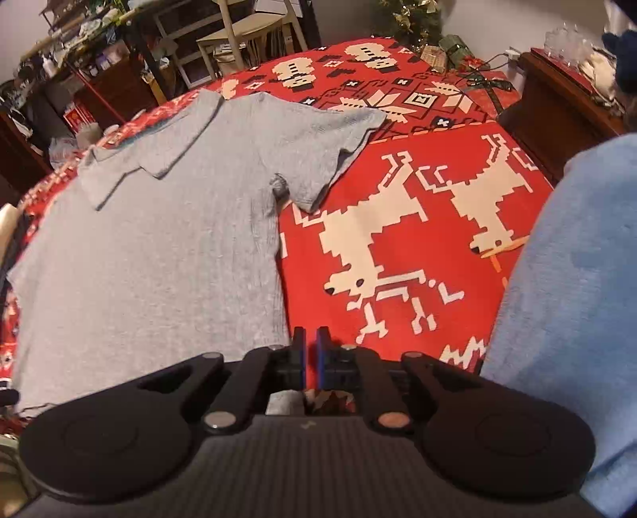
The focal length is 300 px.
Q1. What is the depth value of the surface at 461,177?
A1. Maybe 0.223 m.

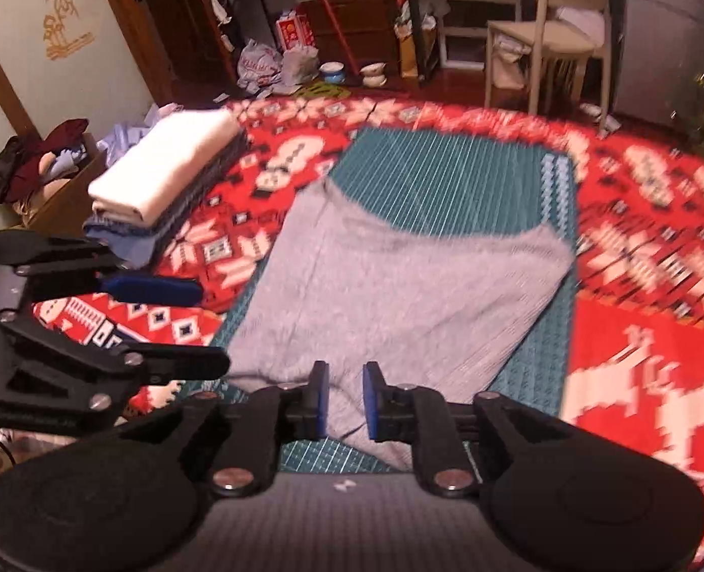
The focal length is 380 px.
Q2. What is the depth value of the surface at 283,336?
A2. Maybe 0.297 m.

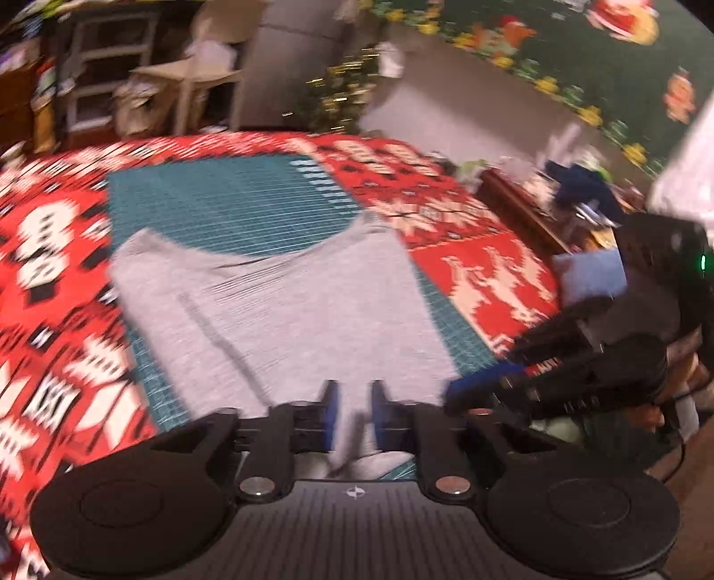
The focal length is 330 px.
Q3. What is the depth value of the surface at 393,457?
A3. Maybe 0.200 m.

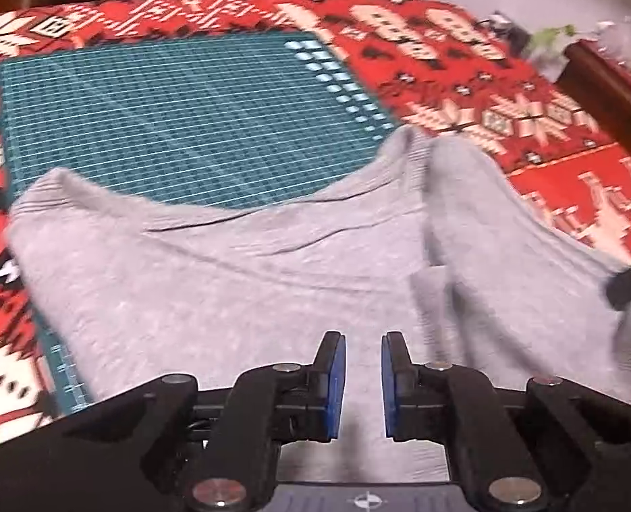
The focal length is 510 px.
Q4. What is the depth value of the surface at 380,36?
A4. Maybe 0.504 m.

